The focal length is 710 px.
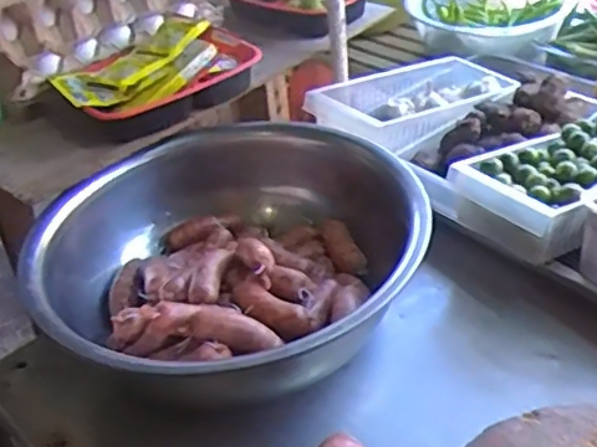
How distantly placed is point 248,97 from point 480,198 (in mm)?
341

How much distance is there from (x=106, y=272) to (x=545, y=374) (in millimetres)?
477

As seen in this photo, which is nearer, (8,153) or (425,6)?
(8,153)

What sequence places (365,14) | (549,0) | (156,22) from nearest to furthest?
(156,22), (365,14), (549,0)

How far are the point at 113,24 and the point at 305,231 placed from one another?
348 mm

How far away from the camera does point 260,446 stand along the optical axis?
24.54 inches

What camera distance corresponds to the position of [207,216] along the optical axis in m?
0.83

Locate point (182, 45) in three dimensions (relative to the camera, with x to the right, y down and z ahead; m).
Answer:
(-0.133, -0.204, 0.825)

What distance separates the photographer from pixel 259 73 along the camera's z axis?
0.89 metres

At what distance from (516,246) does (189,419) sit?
0.36 m

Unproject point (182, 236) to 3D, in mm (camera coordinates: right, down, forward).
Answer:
(-133, 15, 824)

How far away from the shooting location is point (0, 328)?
1.86 metres

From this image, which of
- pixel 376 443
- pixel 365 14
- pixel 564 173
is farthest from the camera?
pixel 365 14

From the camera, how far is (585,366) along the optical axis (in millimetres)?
717

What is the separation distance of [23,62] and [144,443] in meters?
0.45

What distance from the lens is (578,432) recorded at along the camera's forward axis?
49.9cm

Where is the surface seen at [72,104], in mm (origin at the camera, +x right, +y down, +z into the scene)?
(-240, -127, 775)

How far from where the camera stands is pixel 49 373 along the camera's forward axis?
29.32 inches

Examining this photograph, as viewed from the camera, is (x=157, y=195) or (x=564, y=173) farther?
(x=157, y=195)

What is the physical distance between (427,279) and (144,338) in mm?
309

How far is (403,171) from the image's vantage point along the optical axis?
2.187ft

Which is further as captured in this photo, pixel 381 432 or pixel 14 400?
pixel 14 400

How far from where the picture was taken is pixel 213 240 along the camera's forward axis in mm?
800
